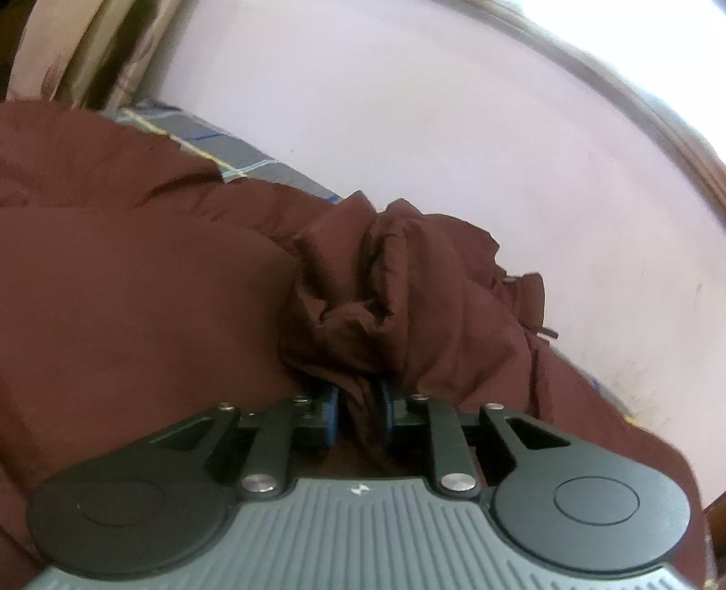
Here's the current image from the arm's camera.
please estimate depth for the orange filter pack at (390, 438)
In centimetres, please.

No orange filter pack in view, so I can't say.

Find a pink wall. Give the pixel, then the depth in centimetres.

(408, 135), 54.0 cm

